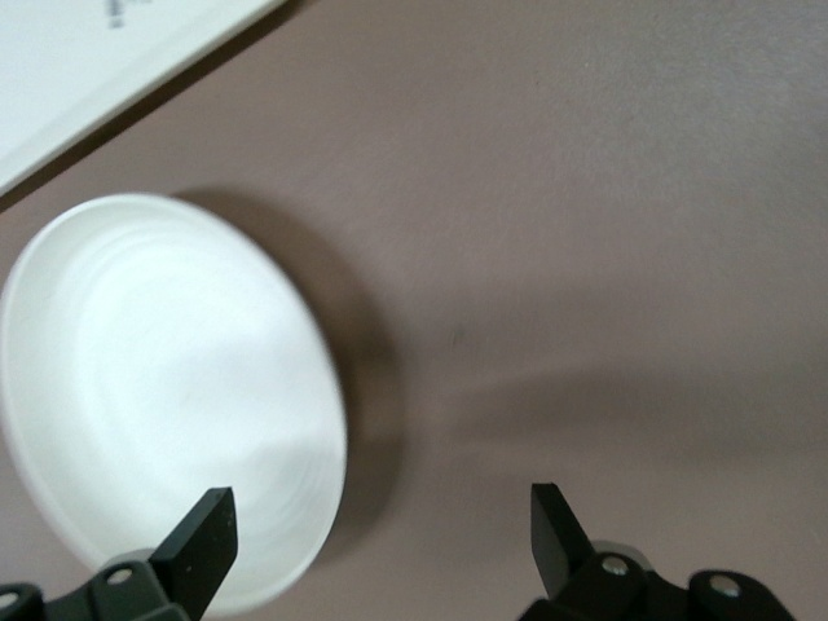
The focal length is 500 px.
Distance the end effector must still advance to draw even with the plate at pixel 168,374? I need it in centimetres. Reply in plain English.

About 9.5 cm.

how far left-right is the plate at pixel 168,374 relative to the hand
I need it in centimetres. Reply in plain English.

My estimate is 11.5 cm to the left.

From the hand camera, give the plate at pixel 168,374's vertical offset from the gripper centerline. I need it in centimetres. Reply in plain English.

Offset is 1.7 cm up.

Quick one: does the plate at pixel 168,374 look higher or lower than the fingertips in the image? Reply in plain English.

The plate at pixel 168,374 is higher in the image.

